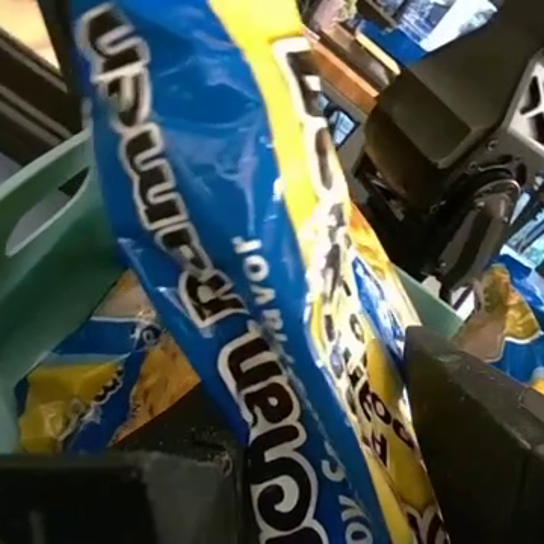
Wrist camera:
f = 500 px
- which way to nudge the arm for the upright yellow-blue packet near <236, 287>, left or right
= left
- To line the tool tip up with the upright yellow-blue packet near <236, 287>, do you move up or down in the image?
= up
